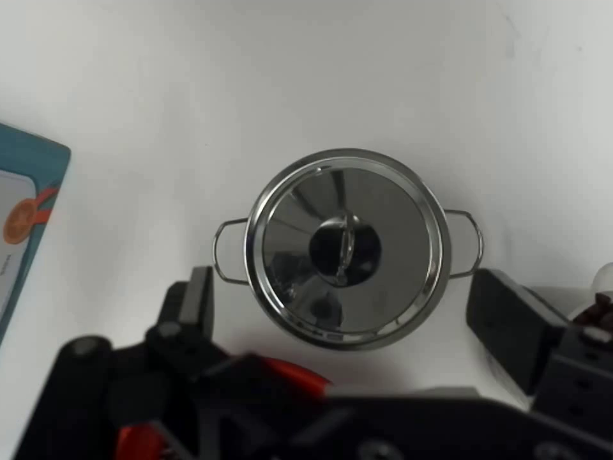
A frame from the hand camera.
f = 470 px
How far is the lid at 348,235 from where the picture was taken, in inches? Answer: The camera is 9.3 inches from the lid at 348,235.
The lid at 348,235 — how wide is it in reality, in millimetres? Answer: About 99 millimetres, judging by the image.
